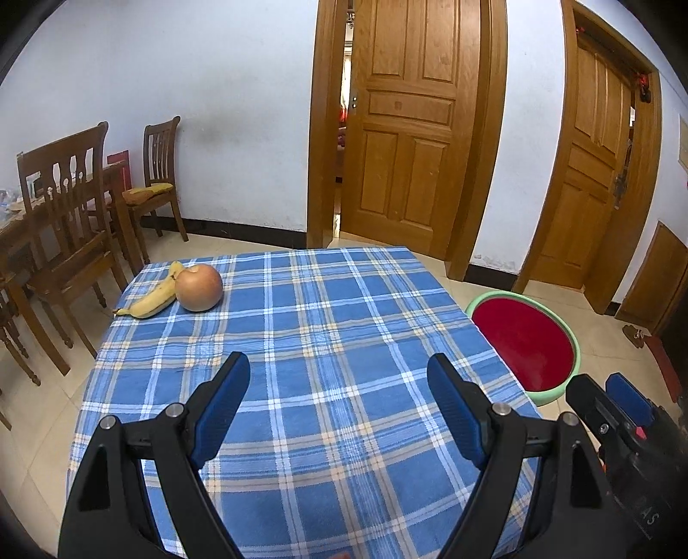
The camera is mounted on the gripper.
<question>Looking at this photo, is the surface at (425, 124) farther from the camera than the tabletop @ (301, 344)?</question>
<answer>yep</answer>
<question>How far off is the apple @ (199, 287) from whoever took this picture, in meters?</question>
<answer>About 0.318m.</answer>
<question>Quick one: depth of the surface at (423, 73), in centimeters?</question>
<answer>110.1cm.</answer>
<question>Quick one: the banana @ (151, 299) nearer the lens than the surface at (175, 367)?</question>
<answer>nope</answer>
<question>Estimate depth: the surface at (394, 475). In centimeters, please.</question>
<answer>Depth: 18.9cm.</answer>
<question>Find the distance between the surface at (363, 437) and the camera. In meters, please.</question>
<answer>It's 0.223m away.</answer>
